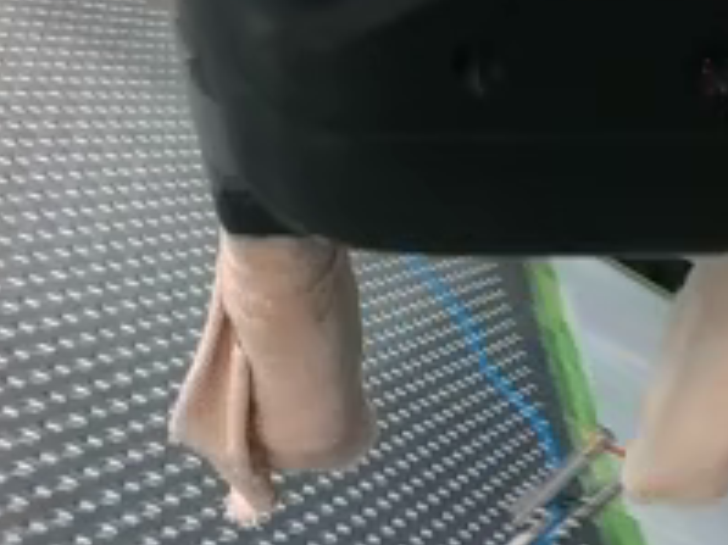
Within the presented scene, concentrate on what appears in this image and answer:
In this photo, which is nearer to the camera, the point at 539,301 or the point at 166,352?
the point at 166,352

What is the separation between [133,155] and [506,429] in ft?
1.016

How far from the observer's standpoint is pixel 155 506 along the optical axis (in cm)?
51.6

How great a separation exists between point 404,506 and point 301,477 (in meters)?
0.071

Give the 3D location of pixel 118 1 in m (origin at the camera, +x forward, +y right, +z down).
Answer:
(0.907, -0.190, -0.210)

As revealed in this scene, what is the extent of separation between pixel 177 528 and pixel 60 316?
5.29 inches

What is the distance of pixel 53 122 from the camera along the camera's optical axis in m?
0.714

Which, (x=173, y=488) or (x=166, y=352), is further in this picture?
(x=166, y=352)

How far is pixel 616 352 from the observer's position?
1.001 metres

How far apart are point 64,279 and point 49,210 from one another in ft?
0.191

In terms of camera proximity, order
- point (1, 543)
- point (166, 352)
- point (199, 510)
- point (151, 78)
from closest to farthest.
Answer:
point (1, 543)
point (199, 510)
point (166, 352)
point (151, 78)

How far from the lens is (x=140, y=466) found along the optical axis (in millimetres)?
530

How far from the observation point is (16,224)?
61.3 centimetres

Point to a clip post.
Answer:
(565, 477)

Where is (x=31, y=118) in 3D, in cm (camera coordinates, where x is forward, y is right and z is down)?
(70.1, -20.0, -9.2)

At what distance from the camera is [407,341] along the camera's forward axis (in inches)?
30.52

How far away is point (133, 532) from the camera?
49.6 cm

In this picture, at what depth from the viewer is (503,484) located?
0.709 meters
